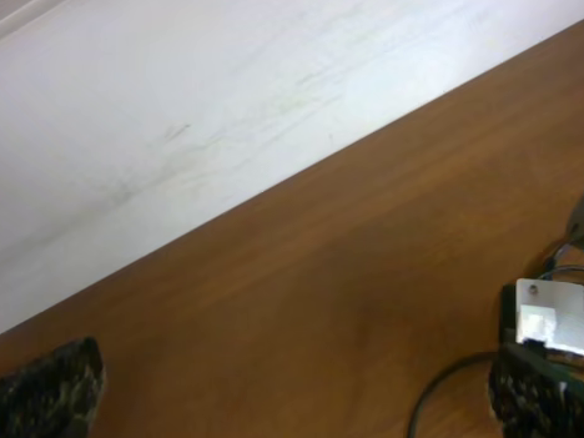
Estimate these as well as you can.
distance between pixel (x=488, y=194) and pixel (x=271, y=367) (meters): 0.35
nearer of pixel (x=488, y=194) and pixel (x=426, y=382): pixel (x=426, y=382)
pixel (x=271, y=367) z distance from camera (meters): 0.50
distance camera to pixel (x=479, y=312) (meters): 0.44
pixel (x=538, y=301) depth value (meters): 0.27
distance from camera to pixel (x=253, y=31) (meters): 0.48
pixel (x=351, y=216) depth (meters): 0.58
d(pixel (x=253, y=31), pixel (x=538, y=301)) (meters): 0.41
